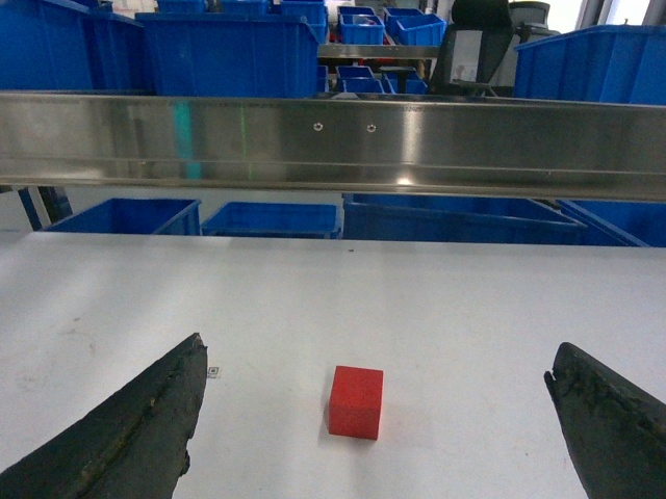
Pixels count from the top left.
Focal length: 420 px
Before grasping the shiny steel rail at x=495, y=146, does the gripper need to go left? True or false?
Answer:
false
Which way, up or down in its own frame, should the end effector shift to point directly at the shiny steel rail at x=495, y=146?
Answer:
down
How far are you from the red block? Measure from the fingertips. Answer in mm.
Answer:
about 196 millimetres
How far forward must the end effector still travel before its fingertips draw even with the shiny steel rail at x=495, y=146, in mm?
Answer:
about 381 millimetres
